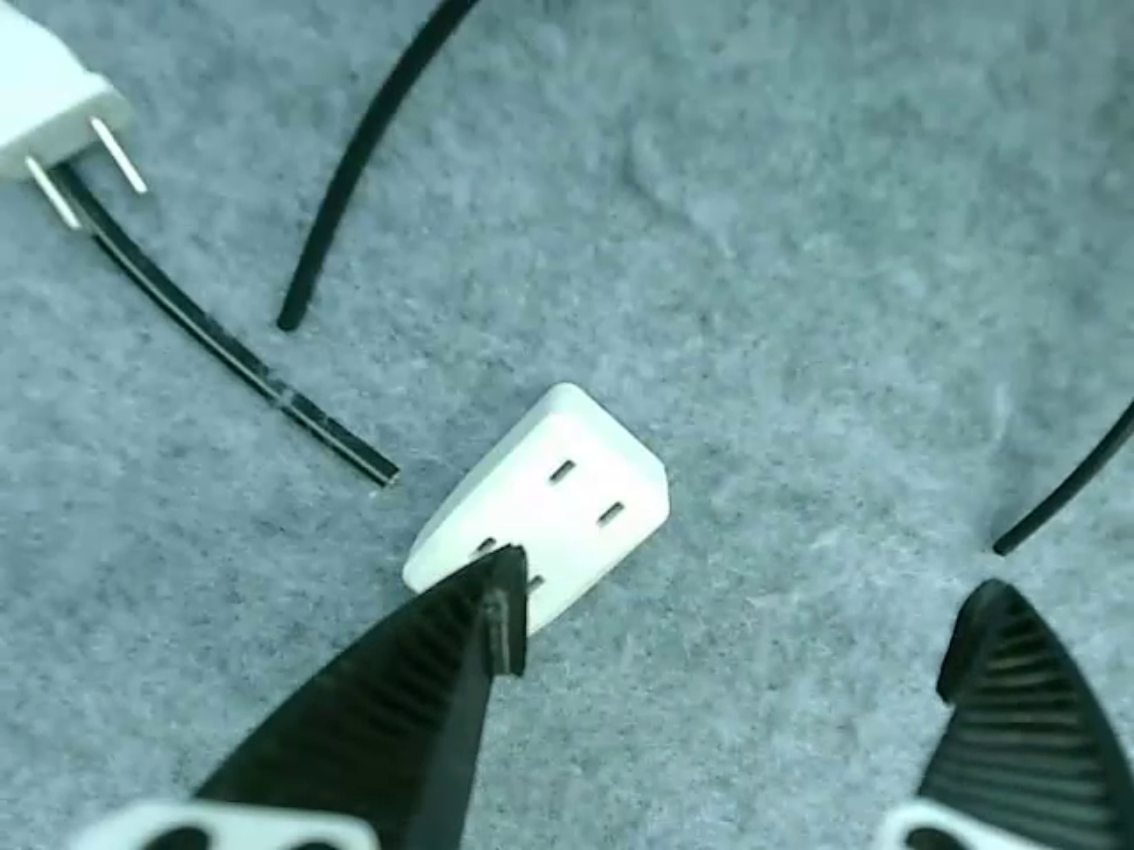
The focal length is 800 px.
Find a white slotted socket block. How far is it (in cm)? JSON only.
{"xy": [550, 496], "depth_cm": 14.5}
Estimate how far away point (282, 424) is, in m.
0.16
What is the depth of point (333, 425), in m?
0.16
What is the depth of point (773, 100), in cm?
13.9
